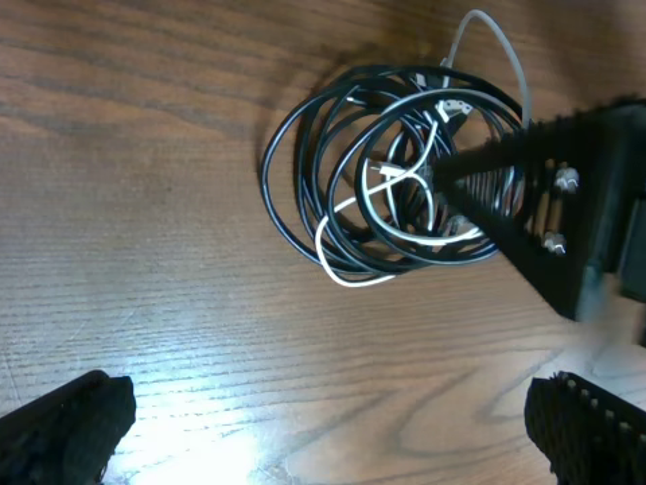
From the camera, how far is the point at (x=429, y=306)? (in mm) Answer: 332 millimeters.
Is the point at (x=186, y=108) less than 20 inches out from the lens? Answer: Yes.
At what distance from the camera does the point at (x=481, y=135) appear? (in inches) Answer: Maybe 12.9 inches.
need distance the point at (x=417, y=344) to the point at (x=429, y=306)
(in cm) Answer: About 3.0 centimeters, straight-line.
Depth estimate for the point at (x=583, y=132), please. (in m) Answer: About 0.127 meters from the camera.
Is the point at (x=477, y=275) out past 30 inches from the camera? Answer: No.
